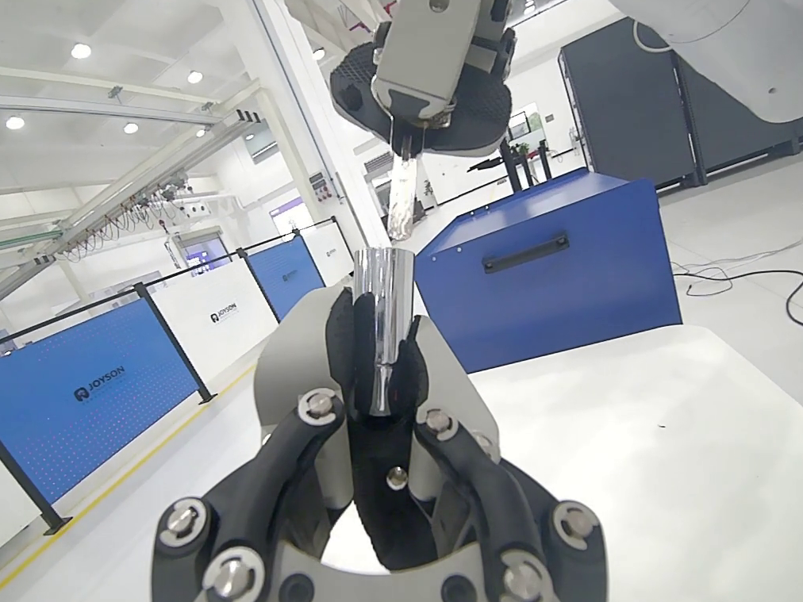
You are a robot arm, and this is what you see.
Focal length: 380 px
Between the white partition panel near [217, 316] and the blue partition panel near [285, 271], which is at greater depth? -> The blue partition panel.
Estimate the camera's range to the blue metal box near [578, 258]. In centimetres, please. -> 61.4 cm.
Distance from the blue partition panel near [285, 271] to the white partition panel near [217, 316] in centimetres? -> 144.9 cm.
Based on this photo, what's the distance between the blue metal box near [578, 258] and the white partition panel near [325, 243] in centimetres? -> 594.0 cm.
